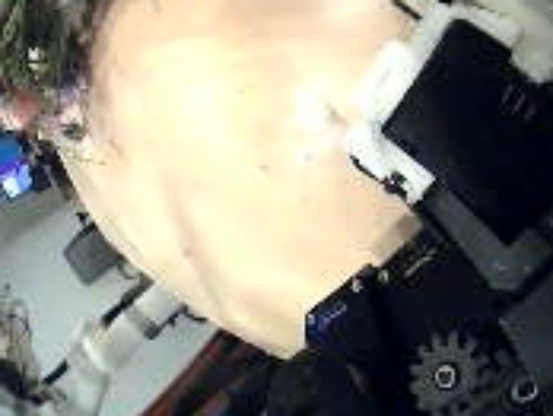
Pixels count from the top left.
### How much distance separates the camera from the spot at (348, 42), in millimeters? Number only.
59

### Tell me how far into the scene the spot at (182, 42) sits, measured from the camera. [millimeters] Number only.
90

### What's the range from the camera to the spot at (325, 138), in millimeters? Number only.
85

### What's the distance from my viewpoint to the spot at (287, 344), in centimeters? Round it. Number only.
28

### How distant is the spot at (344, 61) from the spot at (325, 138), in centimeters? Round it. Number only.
3

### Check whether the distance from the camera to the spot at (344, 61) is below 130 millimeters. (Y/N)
Y

